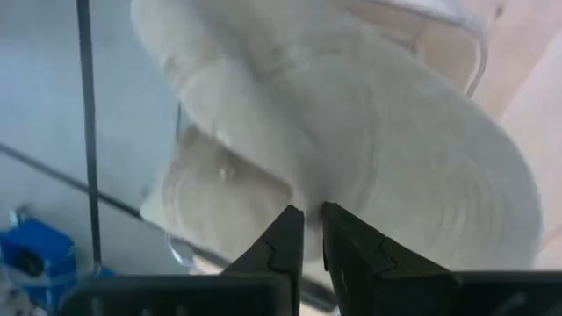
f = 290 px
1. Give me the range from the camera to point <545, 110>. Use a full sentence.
In this image, the depth of point <545, 110> is roughly 20.8 cm.
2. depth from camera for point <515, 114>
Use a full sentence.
The camera is separated from point <515, 114> by 21.4 cm.
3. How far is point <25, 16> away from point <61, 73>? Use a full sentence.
Taking depth into account, point <25, 16> and point <61, 73> are 27.7 cm apart.
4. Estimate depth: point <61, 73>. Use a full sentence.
From the viewpoint of this photo, point <61, 73> is 133.2 cm away.
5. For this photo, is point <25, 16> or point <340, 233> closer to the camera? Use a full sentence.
Between point <25, 16> and point <340, 233>, the one that comes first in depth is point <340, 233>.
